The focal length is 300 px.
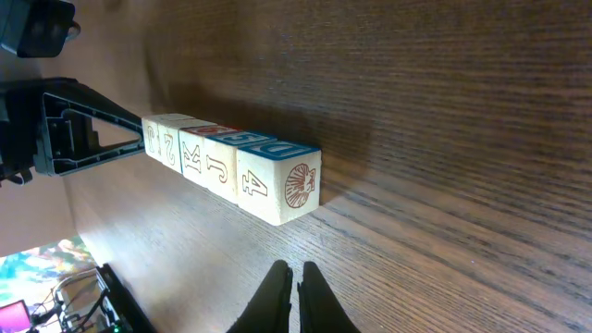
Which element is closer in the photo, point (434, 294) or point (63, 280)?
point (434, 294)

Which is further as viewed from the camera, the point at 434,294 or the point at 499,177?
the point at 434,294

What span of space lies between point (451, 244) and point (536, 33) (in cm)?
7.2

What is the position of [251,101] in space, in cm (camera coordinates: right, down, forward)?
(-2.5, -3.8, 17.6)

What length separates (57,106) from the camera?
0.696 feet

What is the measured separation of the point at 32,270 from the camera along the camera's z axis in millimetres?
2150

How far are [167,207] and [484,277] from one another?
0.923ft

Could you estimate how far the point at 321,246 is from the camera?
15.8 cm

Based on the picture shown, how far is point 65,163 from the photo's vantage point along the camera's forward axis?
0.739 ft

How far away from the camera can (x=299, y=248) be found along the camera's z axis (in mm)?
171

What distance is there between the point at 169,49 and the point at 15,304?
2.602 m

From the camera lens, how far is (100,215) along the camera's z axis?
22.22 inches

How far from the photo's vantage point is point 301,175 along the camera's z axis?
137 mm

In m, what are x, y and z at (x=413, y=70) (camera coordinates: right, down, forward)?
(0.043, -0.034, 0.107)

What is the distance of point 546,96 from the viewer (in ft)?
0.273

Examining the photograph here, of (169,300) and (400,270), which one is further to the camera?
(169,300)

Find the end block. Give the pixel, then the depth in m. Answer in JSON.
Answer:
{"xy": [277, 185], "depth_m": 0.128}

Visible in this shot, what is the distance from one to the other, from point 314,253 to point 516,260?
0.304ft
